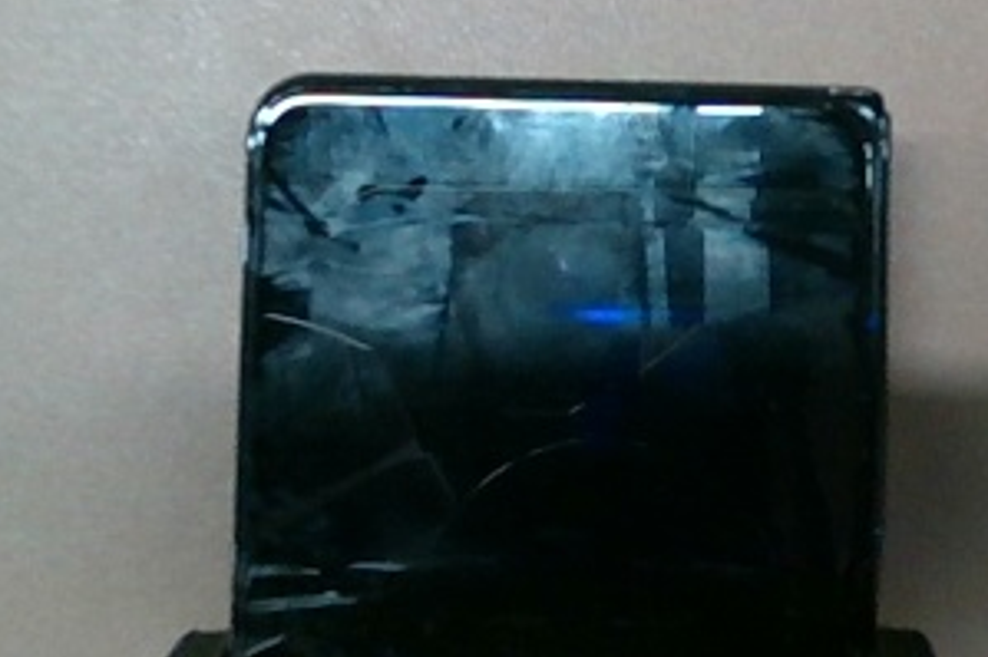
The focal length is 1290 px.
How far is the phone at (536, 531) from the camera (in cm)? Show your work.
Actual size ~ 6.8 cm
Edge pixels: (238, 524), (876, 539)
Size in the image = sqrt((876 - 238)**2 + (539 - 524)**2) = 638 px
Distance = focal length * actual size / size in the image = 1290 * 6.8 / 638 = 13.7 cm
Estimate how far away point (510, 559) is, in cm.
13.4
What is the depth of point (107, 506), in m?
0.159
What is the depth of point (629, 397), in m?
0.135
